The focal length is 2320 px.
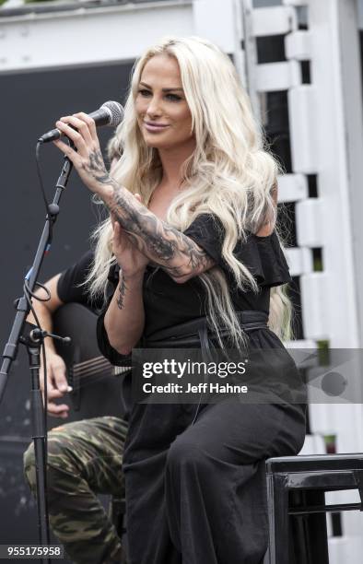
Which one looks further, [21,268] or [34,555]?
[21,268]

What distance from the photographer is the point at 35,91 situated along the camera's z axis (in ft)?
28.5

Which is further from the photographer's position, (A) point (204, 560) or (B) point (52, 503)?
(B) point (52, 503)

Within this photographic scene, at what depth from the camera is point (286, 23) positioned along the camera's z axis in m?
8.23

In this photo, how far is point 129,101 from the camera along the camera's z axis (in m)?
6.46

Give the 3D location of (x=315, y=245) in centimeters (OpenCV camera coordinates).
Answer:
(48, -13, 821)

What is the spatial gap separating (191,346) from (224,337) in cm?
9

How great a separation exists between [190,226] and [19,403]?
2.83m

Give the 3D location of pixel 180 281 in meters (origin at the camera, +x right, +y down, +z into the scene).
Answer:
(0.00, 0.00, 5.73)

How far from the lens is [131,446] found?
6.13 metres

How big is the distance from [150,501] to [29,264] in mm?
2708

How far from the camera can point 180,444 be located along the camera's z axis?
5.57 metres

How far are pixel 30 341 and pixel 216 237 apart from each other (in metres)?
0.54

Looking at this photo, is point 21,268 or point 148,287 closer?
point 148,287

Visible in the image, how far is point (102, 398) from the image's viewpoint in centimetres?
804

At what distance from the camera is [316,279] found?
8.20 metres

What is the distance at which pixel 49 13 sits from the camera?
28.2ft

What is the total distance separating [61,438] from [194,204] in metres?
1.58

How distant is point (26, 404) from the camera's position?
849 cm

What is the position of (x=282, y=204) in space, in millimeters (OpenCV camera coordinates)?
(357, -275, 8195)

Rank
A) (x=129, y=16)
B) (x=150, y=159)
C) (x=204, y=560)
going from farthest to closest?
(x=129, y=16) → (x=150, y=159) → (x=204, y=560)

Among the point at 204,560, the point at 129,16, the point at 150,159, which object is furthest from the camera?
the point at 129,16

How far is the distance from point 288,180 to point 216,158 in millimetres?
2164
